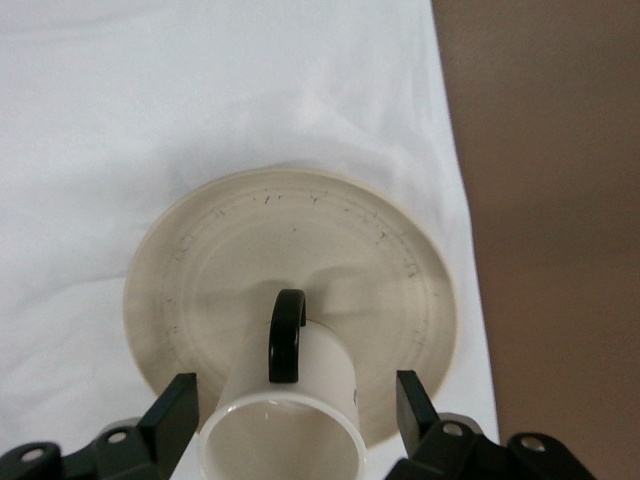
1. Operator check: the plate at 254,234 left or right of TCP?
left
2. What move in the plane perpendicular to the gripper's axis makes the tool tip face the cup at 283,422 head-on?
left 0.7 inches and down 3.7 inches
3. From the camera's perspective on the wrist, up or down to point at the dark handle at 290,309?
up
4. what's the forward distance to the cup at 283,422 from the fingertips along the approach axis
4.8 inches
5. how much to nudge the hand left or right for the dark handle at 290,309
left 0.3 inches
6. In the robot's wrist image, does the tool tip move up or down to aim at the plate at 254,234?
up
